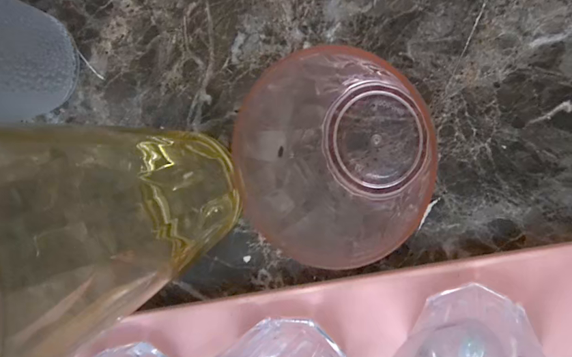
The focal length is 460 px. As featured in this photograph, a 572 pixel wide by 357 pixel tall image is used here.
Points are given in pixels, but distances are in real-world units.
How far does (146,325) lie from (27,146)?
15.4 centimetres

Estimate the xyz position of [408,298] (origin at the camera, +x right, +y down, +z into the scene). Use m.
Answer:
(0.063, 0.058, 0.236)

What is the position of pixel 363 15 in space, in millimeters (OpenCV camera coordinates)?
(39, -78, 228)

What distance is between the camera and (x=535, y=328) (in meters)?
0.210

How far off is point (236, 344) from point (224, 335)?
0.042 ft

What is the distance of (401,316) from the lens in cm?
23.9

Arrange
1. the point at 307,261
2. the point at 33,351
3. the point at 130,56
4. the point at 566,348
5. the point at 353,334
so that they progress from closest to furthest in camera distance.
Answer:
the point at 33,351, the point at 307,261, the point at 566,348, the point at 353,334, the point at 130,56

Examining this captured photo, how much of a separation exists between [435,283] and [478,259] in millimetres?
25

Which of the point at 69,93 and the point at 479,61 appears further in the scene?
the point at 69,93

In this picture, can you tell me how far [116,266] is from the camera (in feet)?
0.569

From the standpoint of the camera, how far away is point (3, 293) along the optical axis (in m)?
0.138

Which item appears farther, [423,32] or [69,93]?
[69,93]

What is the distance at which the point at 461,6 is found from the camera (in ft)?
0.680

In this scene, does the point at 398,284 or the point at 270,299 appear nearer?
the point at 398,284

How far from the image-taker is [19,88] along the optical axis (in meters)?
0.263

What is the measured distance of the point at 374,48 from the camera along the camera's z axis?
22.8 centimetres

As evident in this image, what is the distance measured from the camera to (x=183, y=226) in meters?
0.215

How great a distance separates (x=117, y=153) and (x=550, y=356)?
21.0 cm

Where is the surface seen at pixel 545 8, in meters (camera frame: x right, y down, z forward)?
(0.122, -0.076, 0.191)

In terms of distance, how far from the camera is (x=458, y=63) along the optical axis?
0.212 meters

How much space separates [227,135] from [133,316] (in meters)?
0.106

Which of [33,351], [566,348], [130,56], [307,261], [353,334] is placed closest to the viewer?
[33,351]

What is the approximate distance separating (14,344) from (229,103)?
147 mm
